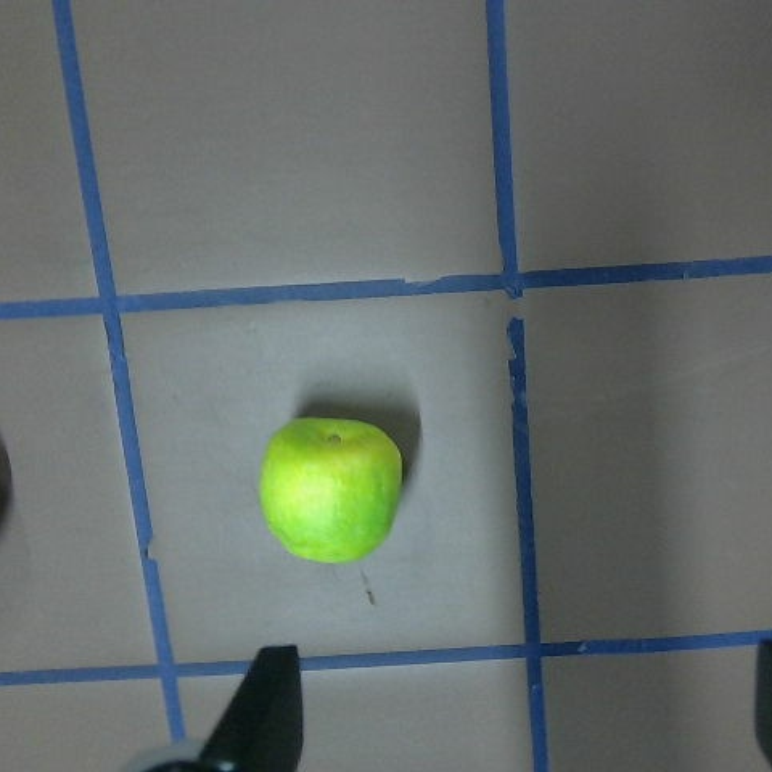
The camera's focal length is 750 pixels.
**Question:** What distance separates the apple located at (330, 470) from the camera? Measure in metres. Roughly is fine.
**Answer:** ~0.39 metres.

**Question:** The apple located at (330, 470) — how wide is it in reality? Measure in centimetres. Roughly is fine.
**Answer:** ~7 centimetres.

